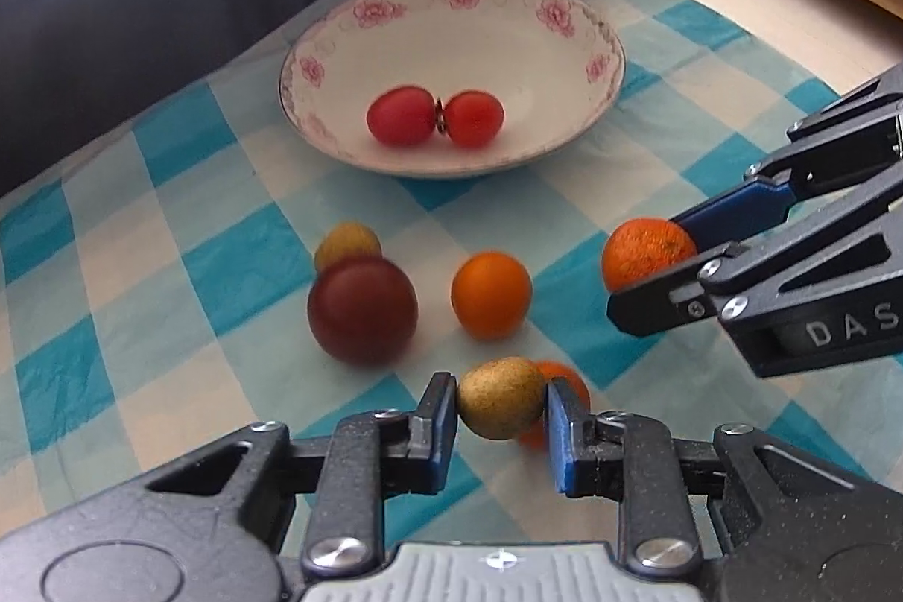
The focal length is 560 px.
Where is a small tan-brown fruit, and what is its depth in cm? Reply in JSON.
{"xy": [498, 398], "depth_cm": 14.2}
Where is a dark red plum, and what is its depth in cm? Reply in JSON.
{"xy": [360, 310], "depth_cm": 19.0}
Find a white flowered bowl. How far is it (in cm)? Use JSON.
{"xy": [569, 91], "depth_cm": 29.0}
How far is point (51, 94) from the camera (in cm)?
23.8
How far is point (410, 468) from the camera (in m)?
0.103
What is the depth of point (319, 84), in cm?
28.7
